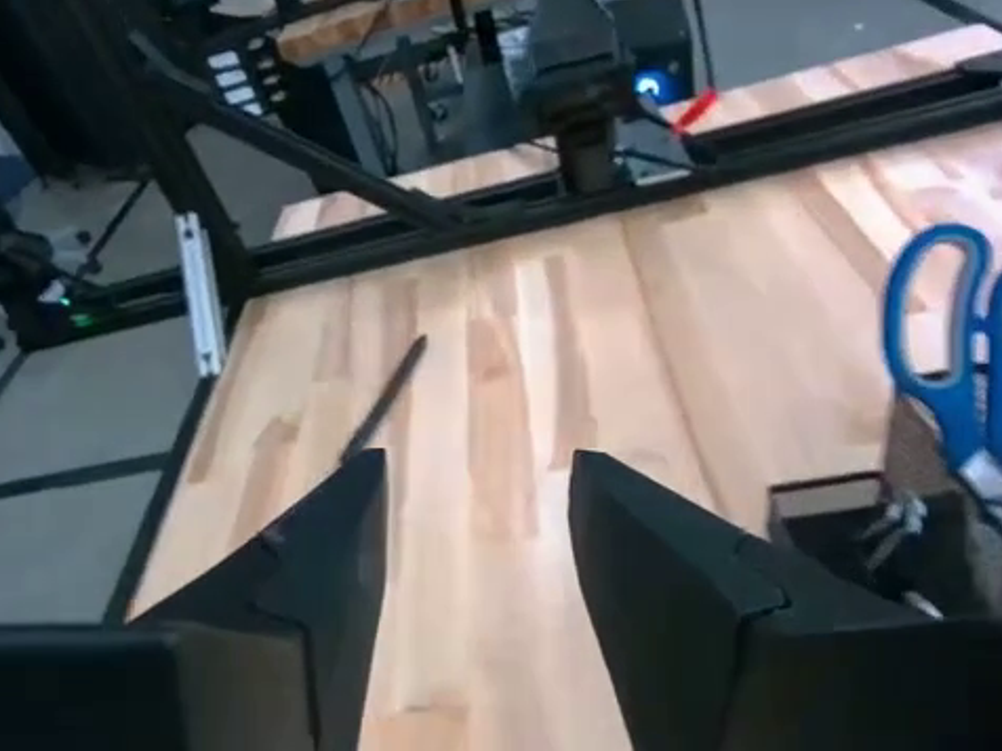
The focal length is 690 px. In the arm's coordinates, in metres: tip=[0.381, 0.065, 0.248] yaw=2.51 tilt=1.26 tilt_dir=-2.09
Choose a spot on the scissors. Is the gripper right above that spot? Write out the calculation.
Scissors: at (984, 444)
Spot straight below the gripper: below the picture
Gap right in the picture ≈ 0.162 m
Gap up in the picture ≈ 0.114 m
Picture right, in the arm's axes = (cos(yaw), sin(yaw)) = (cos(2.51), sin(2.51)) = (-0.807, 0.590)
Picture up, in the arm's axes = (-sin(yaw), cos(yaw)) = (-0.590, -0.807)
Move = gap right × picture right + gap up × picture up = 0.162 × (-0.807, 0.590) + 0.114 × (-0.590, -0.807) = (-0.198, 0.004) m
Goal = tip + move = (0.381, 0.065) + (-0.198, 0.004) = (0.183, 0.069) m
Distance to move = √((-0.198)² + 0.004²) = 0.198 m
Lined up (within 0.02 m)? 0.198 ≥ 0.02, so no
